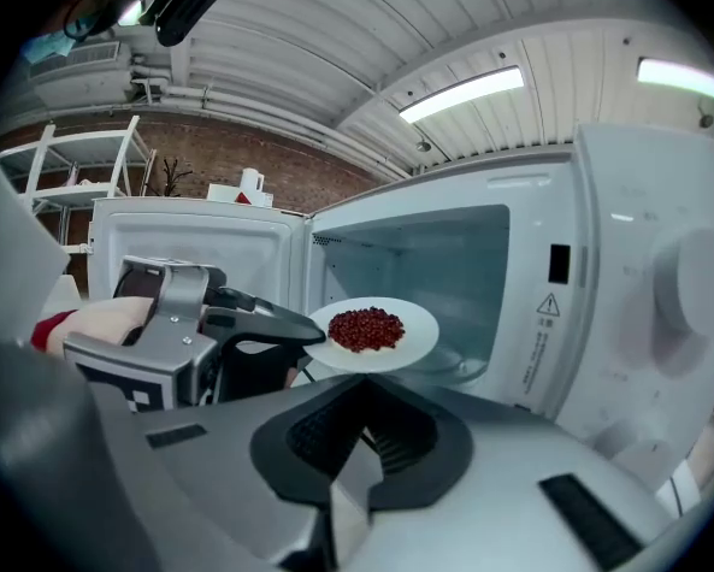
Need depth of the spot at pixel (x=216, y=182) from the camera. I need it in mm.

1443 mm

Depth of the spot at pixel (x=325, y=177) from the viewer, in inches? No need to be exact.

85 in

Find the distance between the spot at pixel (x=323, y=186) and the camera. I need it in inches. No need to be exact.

85 in

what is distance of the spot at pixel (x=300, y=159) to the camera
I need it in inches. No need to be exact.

75 in

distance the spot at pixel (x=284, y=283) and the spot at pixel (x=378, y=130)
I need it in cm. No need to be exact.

264 cm

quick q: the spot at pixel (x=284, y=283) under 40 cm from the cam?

Yep

